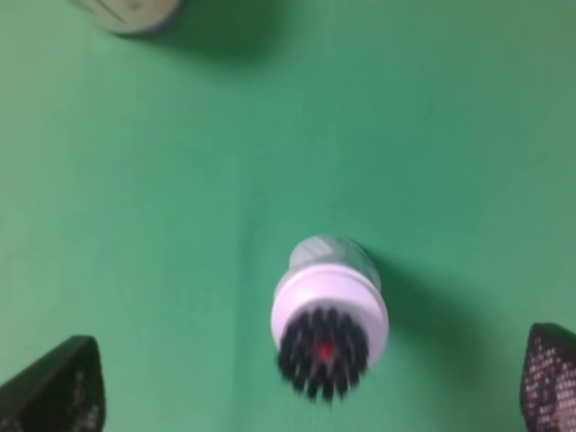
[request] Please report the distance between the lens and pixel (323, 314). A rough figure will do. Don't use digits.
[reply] sixteen centimetres
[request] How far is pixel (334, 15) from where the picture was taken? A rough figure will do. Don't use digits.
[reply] twenty-nine centimetres
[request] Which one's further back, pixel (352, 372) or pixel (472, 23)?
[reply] pixel (472, 23)
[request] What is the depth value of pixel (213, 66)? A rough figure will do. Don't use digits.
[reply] twenty-nine centimetres
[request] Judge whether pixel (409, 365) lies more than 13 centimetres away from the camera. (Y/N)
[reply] Y
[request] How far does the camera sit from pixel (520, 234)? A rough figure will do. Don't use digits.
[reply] twenty-eight centimetres
